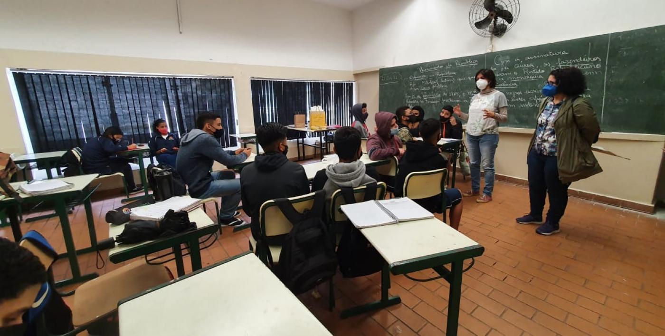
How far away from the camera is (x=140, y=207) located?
5.23 ft

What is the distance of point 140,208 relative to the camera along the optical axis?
61.6 inches

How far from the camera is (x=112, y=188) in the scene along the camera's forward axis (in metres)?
4.46

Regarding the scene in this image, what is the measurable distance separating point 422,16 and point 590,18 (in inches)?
98.3

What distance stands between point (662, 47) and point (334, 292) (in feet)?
12.8

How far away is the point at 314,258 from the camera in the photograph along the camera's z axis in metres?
1.47

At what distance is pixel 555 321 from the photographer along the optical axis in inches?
66.4

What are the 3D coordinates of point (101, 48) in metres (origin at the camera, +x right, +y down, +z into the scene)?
(-3.27, -1.69, 4.16)

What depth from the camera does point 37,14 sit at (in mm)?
3742

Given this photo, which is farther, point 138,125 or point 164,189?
point 138,125

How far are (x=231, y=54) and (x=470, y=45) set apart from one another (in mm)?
4030

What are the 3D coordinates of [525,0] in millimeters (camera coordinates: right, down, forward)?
(2515, -2178, 3834)

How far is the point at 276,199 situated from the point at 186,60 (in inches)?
173

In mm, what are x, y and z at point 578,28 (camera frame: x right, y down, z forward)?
(2858, -1615, 3416)

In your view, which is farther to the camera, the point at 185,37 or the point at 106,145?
the point at 185,37

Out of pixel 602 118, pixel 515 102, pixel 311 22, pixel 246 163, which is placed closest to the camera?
pixel 246 163

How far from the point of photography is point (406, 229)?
130 cm

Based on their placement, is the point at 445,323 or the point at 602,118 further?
the point at 602,118

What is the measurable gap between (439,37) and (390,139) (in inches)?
119

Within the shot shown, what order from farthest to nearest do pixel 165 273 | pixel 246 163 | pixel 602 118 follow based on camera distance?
pixel 602 118 → pixel 246 163 → pixel 165 273

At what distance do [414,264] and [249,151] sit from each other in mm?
2341

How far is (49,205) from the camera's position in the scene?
144 inches

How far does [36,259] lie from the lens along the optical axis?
32.9 inches
